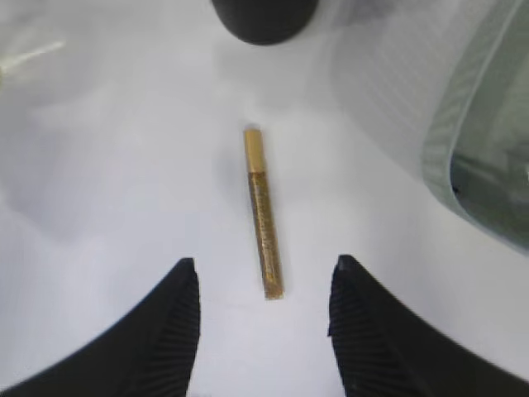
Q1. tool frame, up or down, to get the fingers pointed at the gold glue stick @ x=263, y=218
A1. down

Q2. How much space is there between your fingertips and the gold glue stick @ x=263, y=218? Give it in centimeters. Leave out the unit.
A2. 17.6

